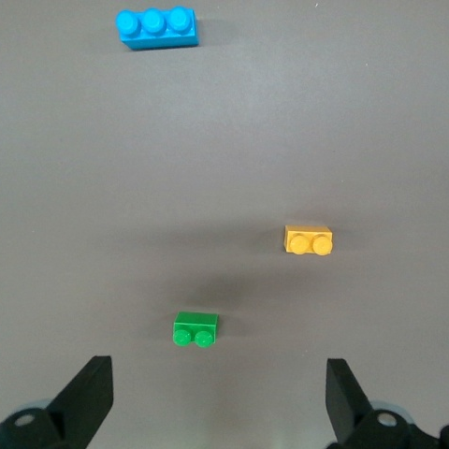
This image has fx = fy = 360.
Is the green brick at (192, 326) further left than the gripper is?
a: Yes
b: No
a: Yes
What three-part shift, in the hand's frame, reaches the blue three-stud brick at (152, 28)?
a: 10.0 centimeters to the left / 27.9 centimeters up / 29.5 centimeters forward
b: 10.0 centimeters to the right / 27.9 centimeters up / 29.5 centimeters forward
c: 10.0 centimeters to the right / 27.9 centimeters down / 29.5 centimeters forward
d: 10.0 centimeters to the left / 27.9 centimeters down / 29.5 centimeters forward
a: 10.0 centimeters to the left / 27.9 centimeters up / 29.5 centimeters forward
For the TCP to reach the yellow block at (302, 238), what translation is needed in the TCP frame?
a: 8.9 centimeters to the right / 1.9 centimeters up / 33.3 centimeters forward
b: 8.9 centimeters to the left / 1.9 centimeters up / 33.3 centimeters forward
a: 8.9 centimeters to the right / 1.9 centimeters up / 33.3 centimeters forward
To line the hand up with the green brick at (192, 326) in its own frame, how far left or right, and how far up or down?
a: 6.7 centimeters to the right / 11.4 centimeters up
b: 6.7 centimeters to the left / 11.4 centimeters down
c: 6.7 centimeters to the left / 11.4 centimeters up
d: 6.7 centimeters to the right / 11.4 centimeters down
b: 6.7 centimeters to the left / 11.4 centimeters down
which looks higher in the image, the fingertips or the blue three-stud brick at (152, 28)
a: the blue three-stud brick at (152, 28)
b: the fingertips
a: the blue three-stud brick at (152, 28)
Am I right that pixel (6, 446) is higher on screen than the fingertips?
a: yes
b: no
b: no
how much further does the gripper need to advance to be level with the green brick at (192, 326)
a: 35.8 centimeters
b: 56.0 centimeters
a: 35.8 centimeters
